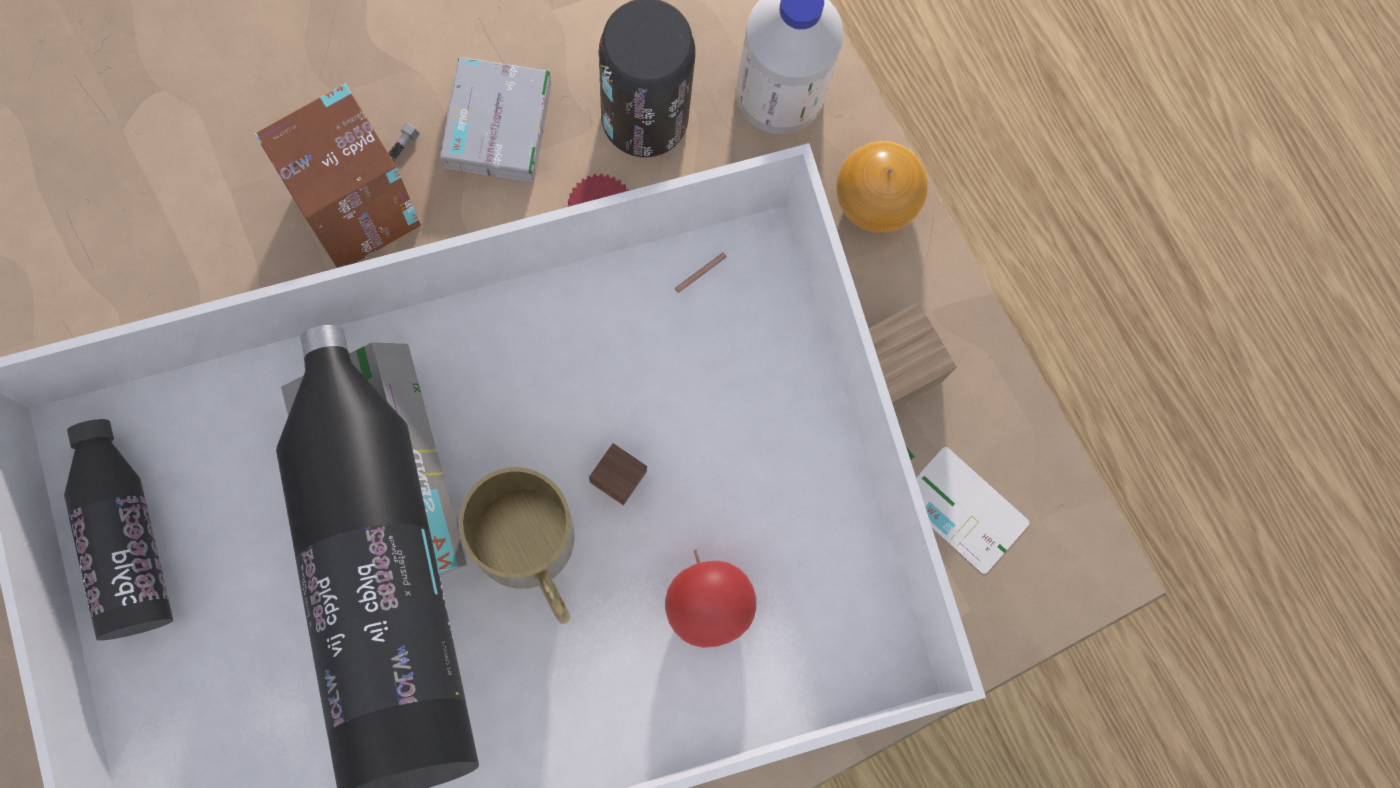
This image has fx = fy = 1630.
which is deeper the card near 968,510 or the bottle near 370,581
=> the card
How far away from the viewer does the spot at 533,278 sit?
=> about 1.24 metres
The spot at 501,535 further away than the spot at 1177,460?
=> no
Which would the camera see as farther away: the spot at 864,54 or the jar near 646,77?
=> the spot at 864,54
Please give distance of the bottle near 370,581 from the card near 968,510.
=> about 0.46 metres
